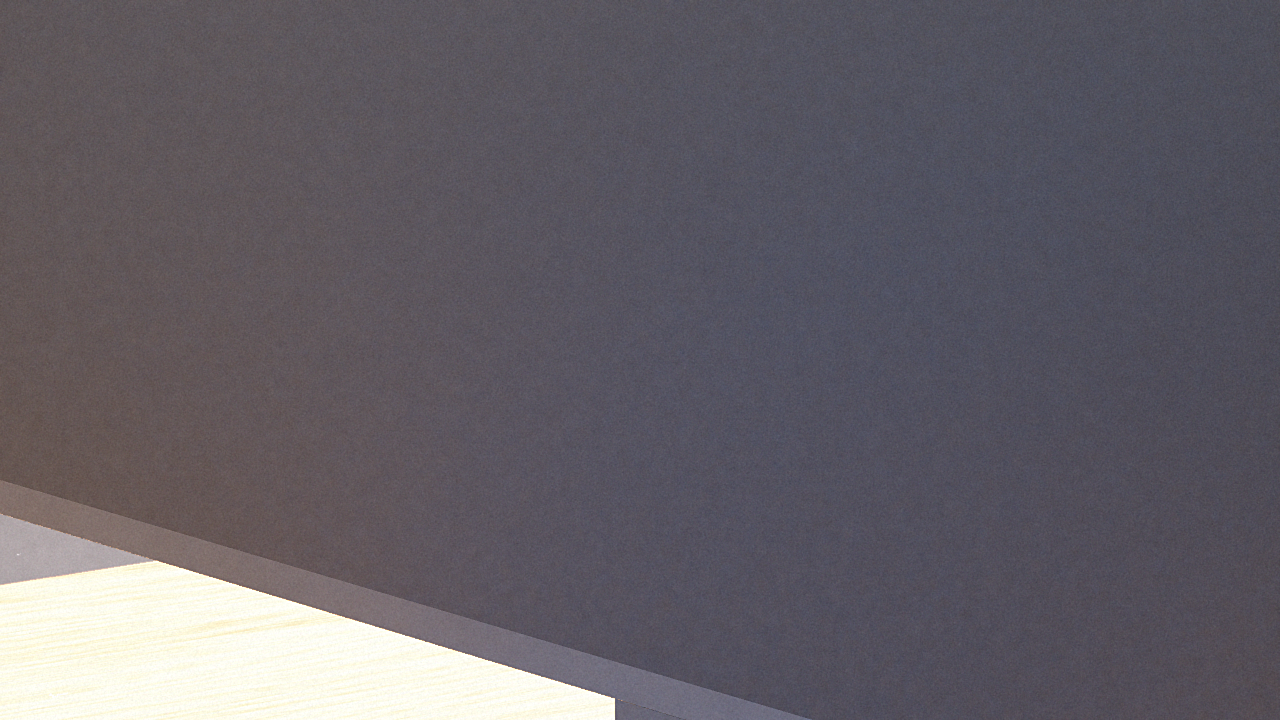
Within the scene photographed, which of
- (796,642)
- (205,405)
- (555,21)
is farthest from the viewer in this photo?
(205,405)

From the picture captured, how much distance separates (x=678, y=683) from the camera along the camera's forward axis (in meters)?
0.600

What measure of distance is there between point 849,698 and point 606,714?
0.780 ft

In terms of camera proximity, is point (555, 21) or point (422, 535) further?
point (422, 535)

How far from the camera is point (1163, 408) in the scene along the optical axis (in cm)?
51.3

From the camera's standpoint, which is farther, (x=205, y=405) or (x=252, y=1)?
(x=205, y=405)

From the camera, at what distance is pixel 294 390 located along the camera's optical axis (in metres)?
0.609

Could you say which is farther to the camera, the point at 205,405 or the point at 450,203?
the point at 205,405

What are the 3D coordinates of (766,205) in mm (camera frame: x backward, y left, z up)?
(-530, -26, 31)

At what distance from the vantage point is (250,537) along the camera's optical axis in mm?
637

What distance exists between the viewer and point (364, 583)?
62.7 centimetres

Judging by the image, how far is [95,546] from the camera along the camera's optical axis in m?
2.053

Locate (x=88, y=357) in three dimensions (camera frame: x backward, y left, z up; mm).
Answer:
(-632, 133, 1)

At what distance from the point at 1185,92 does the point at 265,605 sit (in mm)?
454

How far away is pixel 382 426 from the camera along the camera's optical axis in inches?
23.70

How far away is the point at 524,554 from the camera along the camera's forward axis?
1.973 ft

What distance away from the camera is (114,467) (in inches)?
25.43

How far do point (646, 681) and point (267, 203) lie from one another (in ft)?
0.457

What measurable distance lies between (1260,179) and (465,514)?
0.208 metres

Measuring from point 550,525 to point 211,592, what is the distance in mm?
295

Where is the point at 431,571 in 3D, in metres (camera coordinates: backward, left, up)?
(-0.616, 0.049, -0.050)

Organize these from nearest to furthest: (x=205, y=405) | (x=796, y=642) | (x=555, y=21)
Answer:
(x=555, y=21)
(x=796, y=642)
(x=205, y=405)

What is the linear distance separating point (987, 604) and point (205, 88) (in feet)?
0.671
